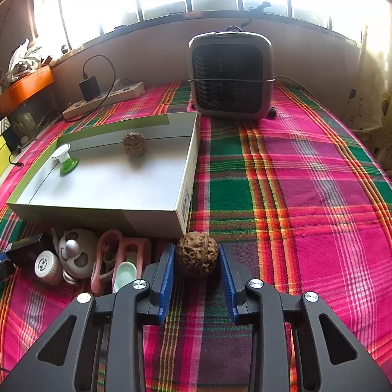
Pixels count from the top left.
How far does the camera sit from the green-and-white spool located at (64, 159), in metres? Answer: Approximately 0.210 m.
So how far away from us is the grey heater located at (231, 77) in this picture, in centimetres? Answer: Estimated at 20.2 cm.
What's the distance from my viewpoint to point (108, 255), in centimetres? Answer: It's roughly 12.0 cm from the lens.
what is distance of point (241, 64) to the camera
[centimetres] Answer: About 18.5 cm.
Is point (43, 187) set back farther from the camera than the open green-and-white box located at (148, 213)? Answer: Yes
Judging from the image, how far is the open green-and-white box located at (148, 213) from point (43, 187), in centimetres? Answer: 21.7 cm
